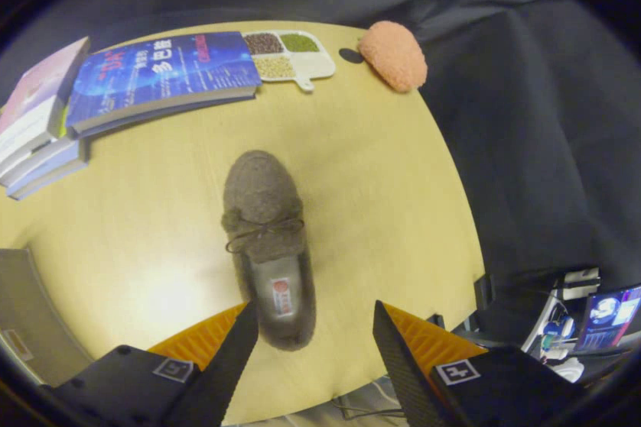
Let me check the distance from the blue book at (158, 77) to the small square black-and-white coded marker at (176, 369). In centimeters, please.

Around 35.1 centimeters.

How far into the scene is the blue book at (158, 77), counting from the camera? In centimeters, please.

Around 21.8 centimeters.

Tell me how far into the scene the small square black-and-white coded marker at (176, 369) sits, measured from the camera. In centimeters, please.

Around 5.9 centimeters.

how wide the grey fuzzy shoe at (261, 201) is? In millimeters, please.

Around 67 millimeters.

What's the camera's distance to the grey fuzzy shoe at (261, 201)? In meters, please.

Around 0.228 meters.

